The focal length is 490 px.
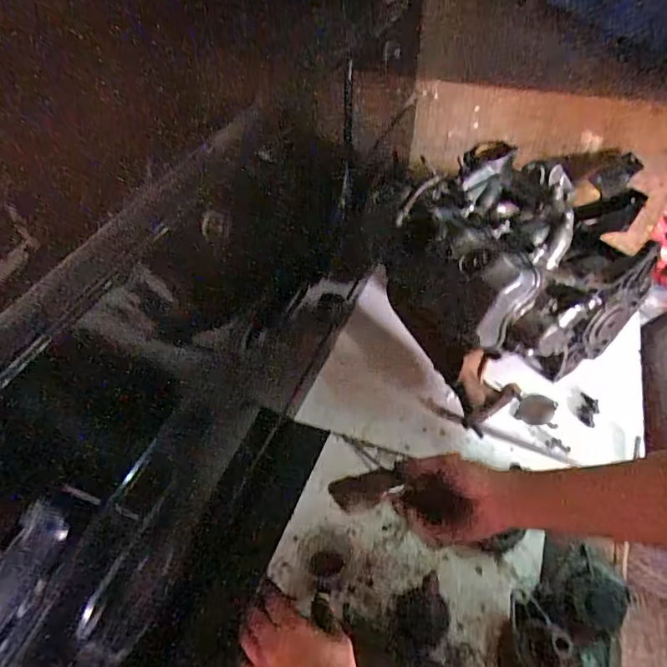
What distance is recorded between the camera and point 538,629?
0.600 metres

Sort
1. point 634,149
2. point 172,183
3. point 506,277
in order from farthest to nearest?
1. point 634,149
2. point 172,183
3. point 506,277

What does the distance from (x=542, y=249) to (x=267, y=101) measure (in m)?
0.421

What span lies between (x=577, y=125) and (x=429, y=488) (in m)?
0.769

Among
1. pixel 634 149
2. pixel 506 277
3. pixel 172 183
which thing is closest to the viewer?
pixel 506 277

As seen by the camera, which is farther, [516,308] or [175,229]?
[175,229]

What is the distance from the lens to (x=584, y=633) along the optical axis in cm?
61.1

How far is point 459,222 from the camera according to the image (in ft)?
2.277

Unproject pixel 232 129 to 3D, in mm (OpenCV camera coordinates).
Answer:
(-144, -291, 708)

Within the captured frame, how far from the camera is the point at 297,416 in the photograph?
2.832ft

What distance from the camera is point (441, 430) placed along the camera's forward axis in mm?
849

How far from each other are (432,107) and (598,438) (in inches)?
27.11

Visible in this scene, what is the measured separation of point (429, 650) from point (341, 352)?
49.5cm

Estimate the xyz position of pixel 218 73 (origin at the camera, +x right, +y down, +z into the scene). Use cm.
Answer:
(-14.4, -32.7, 62.0)

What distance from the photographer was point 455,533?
54.5cm

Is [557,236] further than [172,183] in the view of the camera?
No

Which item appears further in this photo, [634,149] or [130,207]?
[634,149]

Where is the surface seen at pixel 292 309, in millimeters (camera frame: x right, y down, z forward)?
(-79, -45, 943)

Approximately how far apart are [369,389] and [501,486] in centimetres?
39.2

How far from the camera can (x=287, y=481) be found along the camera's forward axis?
2.616ft

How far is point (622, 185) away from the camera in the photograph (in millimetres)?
907

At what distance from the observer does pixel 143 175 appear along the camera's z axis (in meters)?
0.751

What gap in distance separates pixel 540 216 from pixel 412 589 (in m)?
0.551
